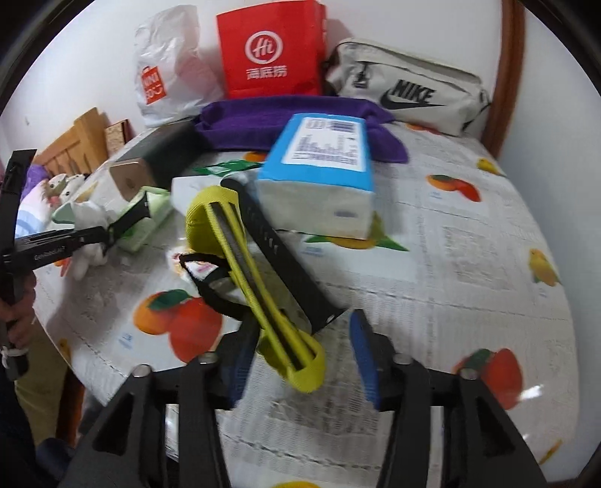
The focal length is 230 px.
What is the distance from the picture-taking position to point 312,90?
1.377ft

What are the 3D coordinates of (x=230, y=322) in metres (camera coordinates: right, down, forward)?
(-0.053, 0.048, 0.154)

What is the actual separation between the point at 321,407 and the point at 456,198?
27.2 cm

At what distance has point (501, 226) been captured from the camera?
213mm

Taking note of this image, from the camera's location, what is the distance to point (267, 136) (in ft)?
0.930

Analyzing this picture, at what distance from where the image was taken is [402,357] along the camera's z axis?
0.076 metres

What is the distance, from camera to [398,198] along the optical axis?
237 mm

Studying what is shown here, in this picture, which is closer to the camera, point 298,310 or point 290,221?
point 298,310

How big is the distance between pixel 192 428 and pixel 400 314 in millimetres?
148

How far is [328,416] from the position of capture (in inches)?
4.54

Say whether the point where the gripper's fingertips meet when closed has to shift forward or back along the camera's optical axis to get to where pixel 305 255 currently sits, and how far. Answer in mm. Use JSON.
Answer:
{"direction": "forward", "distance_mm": 58}

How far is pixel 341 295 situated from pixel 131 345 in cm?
17.2

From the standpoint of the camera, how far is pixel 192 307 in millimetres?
160

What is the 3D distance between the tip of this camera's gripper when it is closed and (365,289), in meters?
0.059

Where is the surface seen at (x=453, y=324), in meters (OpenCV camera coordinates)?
(0.113, 0.053, 0.145)

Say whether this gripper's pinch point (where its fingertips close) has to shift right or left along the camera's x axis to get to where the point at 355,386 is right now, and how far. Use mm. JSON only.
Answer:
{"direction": "right", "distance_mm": 30}

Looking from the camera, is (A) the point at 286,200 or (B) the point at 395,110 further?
(B) the point at 395,110

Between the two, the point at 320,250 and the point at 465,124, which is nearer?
the point at 320,250

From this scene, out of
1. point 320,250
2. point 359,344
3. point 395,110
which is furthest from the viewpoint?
point 395,110

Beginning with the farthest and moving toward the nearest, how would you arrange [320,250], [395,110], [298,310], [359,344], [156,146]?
[395,110] > [156,146] > [320,250] > [298,310] > [359,344]

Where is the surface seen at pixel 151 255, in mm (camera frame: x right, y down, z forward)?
(-152, 0, 192)

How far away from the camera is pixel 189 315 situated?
0.511 ft

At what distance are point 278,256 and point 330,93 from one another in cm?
49.5

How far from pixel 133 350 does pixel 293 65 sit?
55.1cm

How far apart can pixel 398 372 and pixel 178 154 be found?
13.14 inches

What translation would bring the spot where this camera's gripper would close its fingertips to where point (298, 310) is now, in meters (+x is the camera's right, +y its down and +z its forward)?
(-0.006, 0.002, 0.028)

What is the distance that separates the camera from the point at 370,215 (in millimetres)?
175
